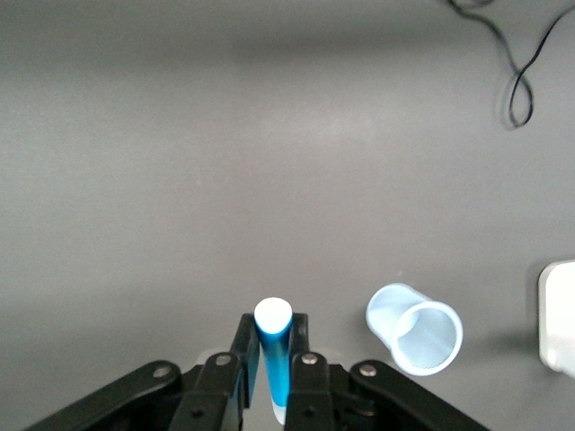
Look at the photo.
Quick one: depth of the blue marker in centimetres? Approximately 15.5 centimeters
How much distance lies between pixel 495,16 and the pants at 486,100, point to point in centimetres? I can't tell, because I don't see any pants.
